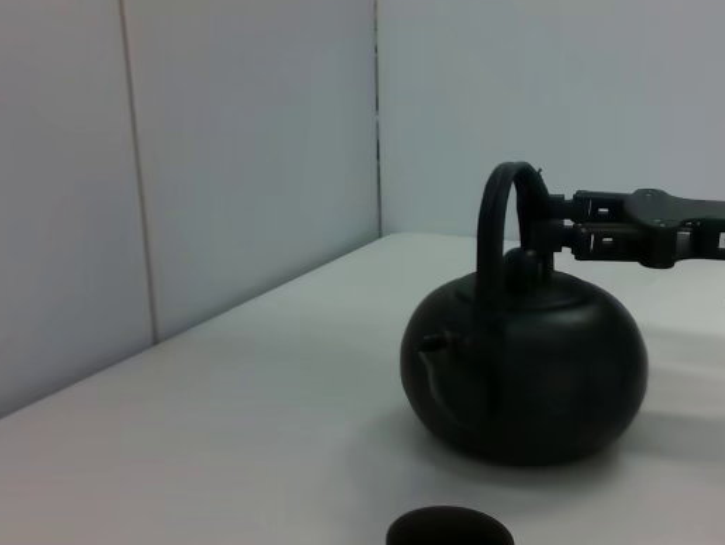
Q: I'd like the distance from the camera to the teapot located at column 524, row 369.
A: Roughly 426 millimeters.
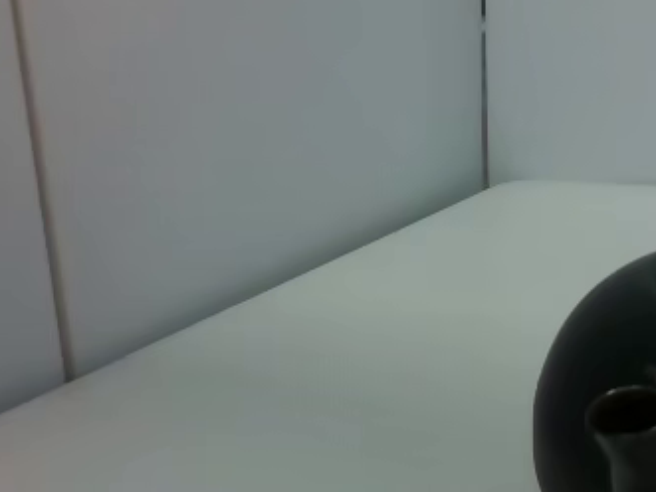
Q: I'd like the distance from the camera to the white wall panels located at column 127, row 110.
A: Roughly 522 millimeters.
